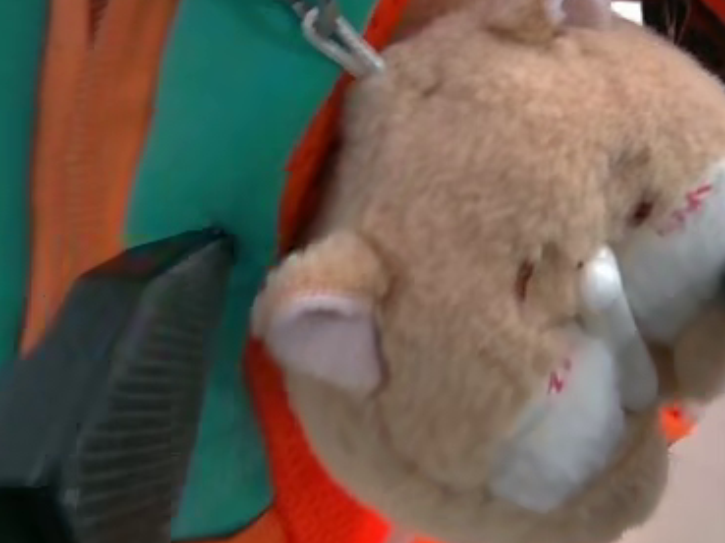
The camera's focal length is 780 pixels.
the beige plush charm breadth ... 61 mm
